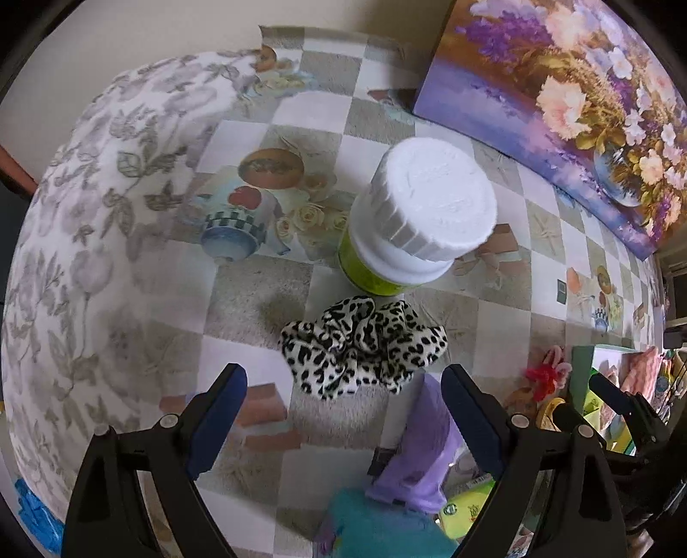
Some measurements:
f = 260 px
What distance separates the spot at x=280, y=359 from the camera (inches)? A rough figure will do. approx. 6 inches
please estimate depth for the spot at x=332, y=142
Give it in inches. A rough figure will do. approx. 8 inches
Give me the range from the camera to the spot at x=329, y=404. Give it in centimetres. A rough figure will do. approx. 16 centimetres
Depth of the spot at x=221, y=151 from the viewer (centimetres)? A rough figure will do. approx. 18 centimetres
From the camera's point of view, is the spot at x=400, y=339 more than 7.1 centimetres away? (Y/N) Y
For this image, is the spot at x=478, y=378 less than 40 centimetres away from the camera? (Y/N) Y
